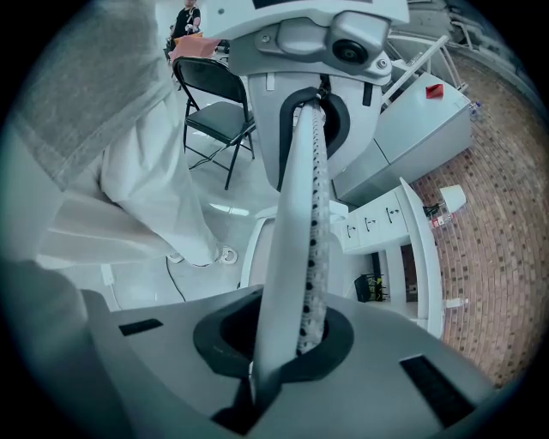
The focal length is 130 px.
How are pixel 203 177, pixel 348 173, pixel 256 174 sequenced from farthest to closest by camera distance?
1. pixel 348 173
2. pixel 256 174
3. pixel 203 177

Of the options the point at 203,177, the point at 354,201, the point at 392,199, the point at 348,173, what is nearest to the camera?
the point at 392,199

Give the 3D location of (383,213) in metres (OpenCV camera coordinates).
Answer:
(0.754, -0.042, 0.771)

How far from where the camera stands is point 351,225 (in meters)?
1.035

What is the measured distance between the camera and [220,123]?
65.5 cm

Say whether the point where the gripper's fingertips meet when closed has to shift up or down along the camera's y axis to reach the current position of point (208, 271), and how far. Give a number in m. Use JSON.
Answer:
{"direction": "down", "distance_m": 0.271}

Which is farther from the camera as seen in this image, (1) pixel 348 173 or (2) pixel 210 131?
(1) pixel 348 173

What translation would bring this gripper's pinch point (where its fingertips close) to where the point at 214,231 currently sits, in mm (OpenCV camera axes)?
(-412, 23, 715)

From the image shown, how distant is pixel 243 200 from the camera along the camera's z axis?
0.975 metres

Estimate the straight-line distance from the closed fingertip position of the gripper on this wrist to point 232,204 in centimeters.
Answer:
90.1

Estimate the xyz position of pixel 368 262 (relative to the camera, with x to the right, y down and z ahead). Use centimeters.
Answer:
(106.2, 50.0, 128.3)

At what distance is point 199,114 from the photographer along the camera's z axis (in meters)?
0.631

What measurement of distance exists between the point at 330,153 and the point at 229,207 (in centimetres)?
91.5

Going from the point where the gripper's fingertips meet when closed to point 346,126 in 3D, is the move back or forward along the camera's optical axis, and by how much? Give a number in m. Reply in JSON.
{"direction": "back", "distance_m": 0.036}

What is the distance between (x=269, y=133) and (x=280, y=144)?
12 mm

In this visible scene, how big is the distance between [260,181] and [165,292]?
3.539ft

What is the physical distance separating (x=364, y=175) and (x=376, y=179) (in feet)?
0.376

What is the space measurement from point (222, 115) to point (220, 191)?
0.545m

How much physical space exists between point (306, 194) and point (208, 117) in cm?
97.4

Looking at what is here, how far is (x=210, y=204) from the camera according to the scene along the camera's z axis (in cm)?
86.6

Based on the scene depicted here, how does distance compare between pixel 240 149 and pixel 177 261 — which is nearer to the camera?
pixel 177 261

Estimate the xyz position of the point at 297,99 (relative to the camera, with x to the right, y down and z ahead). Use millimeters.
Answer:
(14, -81, 68)

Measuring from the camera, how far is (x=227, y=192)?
948 mm

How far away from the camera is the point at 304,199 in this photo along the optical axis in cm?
6.4

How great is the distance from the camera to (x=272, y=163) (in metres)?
0.108

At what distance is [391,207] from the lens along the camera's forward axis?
712mm

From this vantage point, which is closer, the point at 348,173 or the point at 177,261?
the point at 177,261
